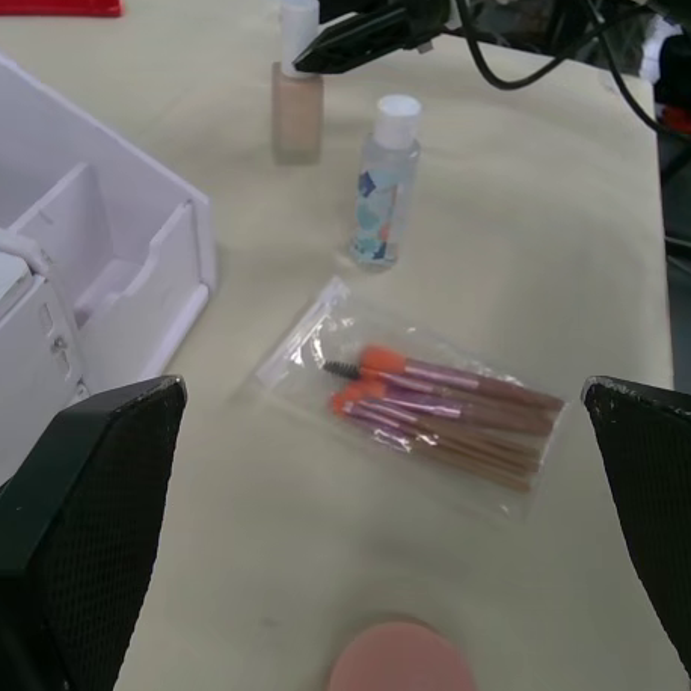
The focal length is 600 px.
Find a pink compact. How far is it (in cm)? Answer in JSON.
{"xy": [399, 667], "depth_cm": 22.0}
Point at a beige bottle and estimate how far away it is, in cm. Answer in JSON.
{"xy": [297, 91], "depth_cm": 39.5}
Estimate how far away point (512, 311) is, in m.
0.367
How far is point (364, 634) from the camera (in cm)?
22.7
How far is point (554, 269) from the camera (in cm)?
39.8
